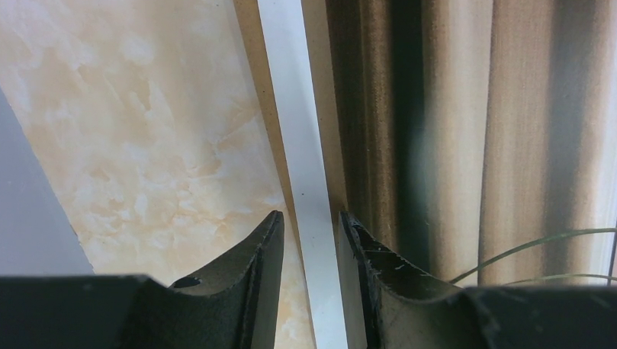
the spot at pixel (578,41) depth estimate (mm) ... 114
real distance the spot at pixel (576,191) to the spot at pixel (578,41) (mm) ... 57
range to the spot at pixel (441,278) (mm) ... 153
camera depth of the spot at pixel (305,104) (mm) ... 140
